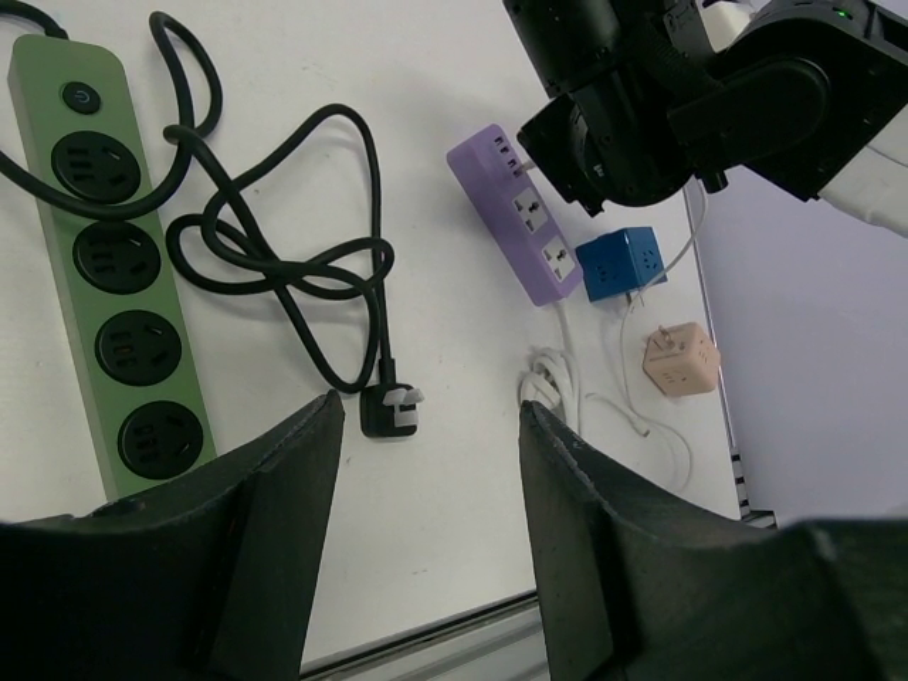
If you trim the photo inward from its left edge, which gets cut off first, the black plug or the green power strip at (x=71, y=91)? The green power strip
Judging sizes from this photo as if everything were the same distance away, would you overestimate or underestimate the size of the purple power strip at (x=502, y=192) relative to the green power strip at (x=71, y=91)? Underestimate
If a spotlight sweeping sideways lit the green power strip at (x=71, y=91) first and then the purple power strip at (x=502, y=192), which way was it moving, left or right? Right
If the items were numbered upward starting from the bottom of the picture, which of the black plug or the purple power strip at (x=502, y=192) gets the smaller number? The black plug
